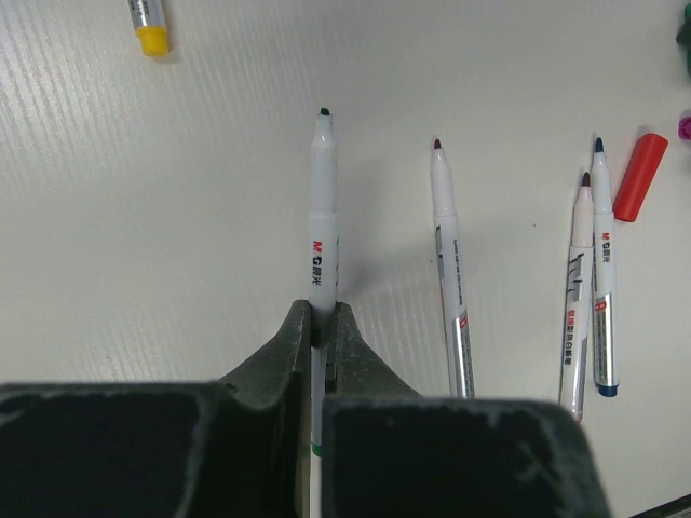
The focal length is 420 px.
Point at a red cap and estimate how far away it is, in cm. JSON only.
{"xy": [649, 151], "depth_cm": 20.1}
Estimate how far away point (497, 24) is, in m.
0.180
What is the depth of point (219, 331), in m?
0.180
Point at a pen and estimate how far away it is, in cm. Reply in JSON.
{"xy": [457, 329], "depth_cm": 19.7}
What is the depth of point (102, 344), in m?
0.171
